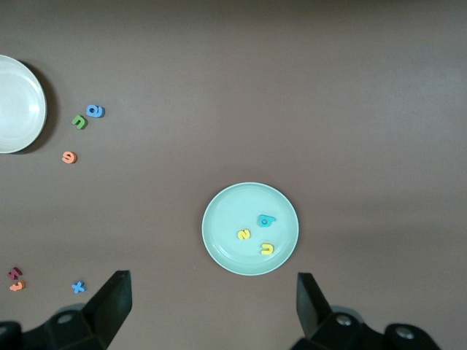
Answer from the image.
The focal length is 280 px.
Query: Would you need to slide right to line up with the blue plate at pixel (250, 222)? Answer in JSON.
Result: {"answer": true}
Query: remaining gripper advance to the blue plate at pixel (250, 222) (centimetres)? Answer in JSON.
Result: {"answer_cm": 42.8}
